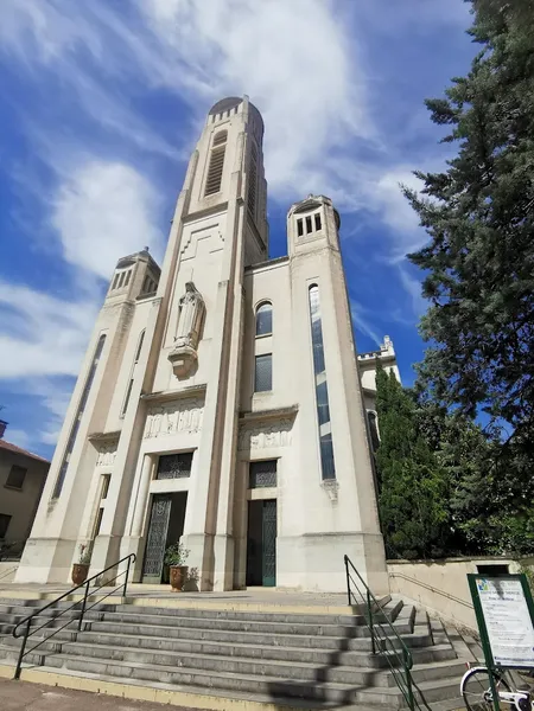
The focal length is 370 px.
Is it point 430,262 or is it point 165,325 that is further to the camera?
point 165,325

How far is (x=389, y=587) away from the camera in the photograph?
997 centimetres

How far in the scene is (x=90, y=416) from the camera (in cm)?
1579

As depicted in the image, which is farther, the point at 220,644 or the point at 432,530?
the point at 432,530

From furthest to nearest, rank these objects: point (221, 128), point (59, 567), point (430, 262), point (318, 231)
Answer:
1. point (221, 128)
2. point (318, 231)
3. point (59, 567)
4. point (430, 262)

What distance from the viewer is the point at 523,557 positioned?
938cm

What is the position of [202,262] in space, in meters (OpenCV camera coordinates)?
(-3.10, -4.47, 17.94)

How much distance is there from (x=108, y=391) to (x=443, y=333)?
557 inches

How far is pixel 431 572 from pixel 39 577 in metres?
12.7

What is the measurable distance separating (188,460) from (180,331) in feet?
17.1

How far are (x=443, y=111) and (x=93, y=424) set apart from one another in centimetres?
1600

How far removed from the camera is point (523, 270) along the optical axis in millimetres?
6770

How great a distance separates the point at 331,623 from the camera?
600 centimetres

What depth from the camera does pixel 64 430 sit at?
1583 cm

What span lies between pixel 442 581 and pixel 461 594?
48 centimetres

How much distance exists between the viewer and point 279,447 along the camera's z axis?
12.9m

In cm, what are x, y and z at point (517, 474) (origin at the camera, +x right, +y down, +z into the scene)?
(589, 280, 877)

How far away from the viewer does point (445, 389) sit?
9078 mm

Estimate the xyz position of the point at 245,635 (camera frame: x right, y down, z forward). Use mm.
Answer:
(-344, 4397, 5855)

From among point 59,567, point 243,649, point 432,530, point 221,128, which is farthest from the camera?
point 221,128

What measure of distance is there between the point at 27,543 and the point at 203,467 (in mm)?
7716

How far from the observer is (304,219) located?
17.1m

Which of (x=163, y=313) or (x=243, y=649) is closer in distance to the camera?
(x=243, y=649)
